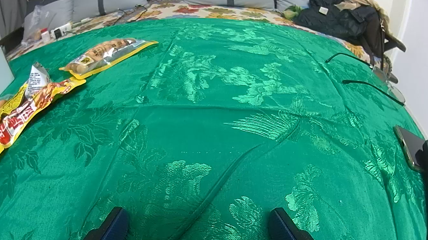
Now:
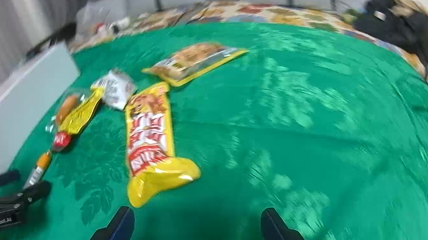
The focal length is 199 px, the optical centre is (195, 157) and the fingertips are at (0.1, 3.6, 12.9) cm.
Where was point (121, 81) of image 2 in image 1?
[42, 74]
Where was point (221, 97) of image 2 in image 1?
[119, 84]
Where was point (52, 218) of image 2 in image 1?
out of view
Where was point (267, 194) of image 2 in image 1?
[138, 167]
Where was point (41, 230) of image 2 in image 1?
out of view
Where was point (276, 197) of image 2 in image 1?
[147, 169]
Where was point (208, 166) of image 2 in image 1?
[89, 146]
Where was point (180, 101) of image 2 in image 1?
[83, 92]
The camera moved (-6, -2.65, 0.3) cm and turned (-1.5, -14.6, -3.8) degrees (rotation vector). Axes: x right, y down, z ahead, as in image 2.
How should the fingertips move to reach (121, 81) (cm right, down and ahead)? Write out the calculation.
Match in image 1: (42, 74)
Lens distortion: too large to triangulate
Estimated depth ≈ 23.9 cm
Right of the camera ≈ -9.9 cm
Down from the camera ≈ -10.2 cm
From the fingertips = (right, down, depth) - fingertips = (-9.9, -10.2, 23.9) - (0.1, 3.6, 12.9) = (-10.0, -13.8, 11.0) cm
Between the fingers? no
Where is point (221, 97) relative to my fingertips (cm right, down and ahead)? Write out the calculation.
Match in image 1: (119, 84)
Lens distortion: too large to triangulate
Estimated depth ≈ 22.4 cm
Right of the camera ≈ 3.1 cm
Down from the camera ≈ -7.1 cm
From the fingertips = (right, down, depth) - fingertips = (3.1, -7.1, 22.4) - (0.1, 3.6, 12.9) = (3.0, -10.7, 9.5) cm
Between the fingers? no
